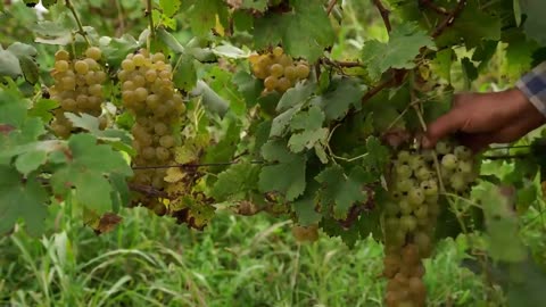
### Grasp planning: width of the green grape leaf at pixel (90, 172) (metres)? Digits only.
0.085

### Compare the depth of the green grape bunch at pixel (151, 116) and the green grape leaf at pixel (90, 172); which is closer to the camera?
green grape leaf

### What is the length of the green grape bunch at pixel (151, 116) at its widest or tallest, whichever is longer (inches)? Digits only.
8.7

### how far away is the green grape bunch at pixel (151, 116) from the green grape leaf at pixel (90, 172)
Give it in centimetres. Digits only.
39.2

